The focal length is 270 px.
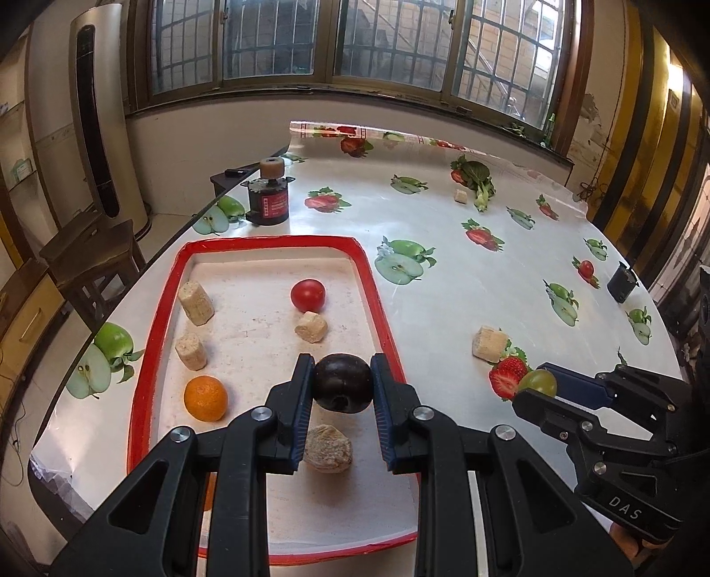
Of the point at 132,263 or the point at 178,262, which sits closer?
the point at 178,262

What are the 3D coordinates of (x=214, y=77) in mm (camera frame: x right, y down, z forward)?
(-746, -1252, 1108)

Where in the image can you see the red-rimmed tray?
[253, 348]

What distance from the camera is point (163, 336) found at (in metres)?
0.208

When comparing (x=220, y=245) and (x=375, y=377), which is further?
(x=220, y=245)

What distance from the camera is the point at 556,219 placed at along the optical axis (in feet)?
1.761

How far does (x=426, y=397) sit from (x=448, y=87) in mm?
1437

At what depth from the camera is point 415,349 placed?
0.250 m

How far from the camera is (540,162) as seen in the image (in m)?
1.042

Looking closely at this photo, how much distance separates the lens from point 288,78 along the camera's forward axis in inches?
44.32

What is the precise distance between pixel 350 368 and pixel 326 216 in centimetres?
32.4

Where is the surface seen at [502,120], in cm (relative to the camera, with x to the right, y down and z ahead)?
(83.6, -88.2, 103.0)

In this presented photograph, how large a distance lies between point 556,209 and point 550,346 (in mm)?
551

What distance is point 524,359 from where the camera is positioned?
24.5 cm

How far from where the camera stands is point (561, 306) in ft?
1.018

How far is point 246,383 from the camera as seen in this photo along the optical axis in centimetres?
20.7

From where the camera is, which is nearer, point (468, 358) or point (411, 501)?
point (411, 501)

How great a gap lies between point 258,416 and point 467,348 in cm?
23.5
